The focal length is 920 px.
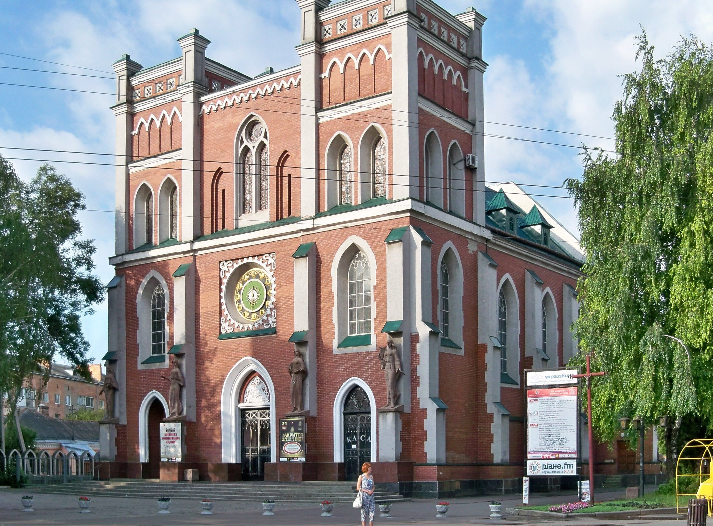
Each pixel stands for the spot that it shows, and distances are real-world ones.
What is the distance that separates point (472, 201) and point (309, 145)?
6.69m

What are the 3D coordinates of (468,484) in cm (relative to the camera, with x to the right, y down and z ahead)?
(401, 794, 3294)

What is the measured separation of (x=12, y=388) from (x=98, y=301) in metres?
18.4

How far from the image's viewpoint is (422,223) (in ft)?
107

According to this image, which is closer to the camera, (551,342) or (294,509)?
(294,509)

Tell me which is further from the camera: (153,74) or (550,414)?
(153,74)

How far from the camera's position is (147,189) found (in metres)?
41.0

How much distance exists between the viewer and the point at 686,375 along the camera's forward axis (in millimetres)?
26101

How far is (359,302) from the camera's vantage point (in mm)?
33519

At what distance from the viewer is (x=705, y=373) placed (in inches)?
1054

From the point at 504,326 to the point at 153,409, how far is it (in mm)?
15362

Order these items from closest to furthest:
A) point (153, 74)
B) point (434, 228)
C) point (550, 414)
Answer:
1. point (550, 414)
2. point (434, 228)
3. point (153, 74)

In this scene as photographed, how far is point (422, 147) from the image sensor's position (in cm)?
3330

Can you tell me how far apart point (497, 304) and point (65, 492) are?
18.7 metres

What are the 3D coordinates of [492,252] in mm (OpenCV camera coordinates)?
(5532, -439, 37324)

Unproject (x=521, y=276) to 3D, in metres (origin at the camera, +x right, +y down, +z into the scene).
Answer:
(7.20, 0.58, 39.94)

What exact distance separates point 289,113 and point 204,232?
20.7ft

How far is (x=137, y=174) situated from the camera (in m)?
41.2

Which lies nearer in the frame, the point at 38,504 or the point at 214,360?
the point at 38,504

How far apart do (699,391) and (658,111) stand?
28.9ft

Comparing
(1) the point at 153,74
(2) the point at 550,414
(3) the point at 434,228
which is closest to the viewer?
(2) the point at 550,414

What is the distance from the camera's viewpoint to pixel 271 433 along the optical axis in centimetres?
3498

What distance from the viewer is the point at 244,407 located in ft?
119
